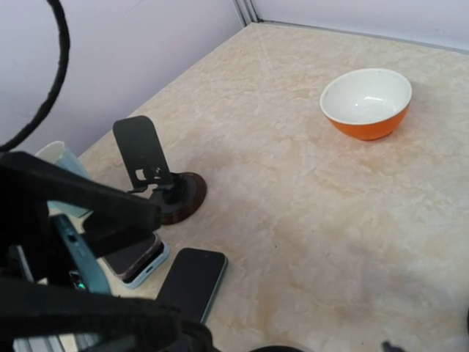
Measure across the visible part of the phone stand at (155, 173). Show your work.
Actual size ≈ 15.6 cm
Opposite edges: (113, 126), (191, 214)
Size in the image = √((191 - 113)² + (214 - 126)²) = 118 px
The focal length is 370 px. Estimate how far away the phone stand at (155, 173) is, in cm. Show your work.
Distance = focal length · actual size / size in the image = 370 · 15.6 / 118 = 48.9 cm
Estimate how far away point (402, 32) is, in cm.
62.3
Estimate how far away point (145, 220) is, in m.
0.174
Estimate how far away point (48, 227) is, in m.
0.163
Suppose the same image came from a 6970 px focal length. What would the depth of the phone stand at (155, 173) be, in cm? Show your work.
Distance = focal length · actual size / size in the image = 6970 · 15.6 / 118 = 921.5 cm
